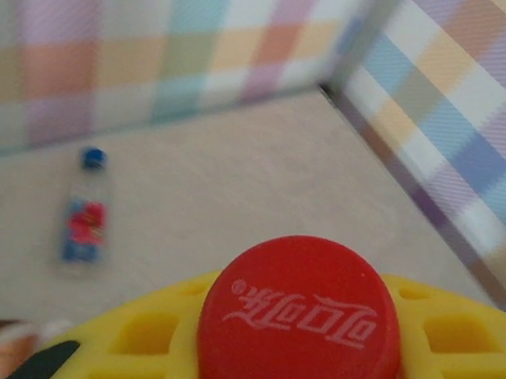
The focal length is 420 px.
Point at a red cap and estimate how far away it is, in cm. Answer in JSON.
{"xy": [299, 317], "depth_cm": 6.2}
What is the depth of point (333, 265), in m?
0.070
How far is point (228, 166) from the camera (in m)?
0.676
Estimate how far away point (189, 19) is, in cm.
57.3
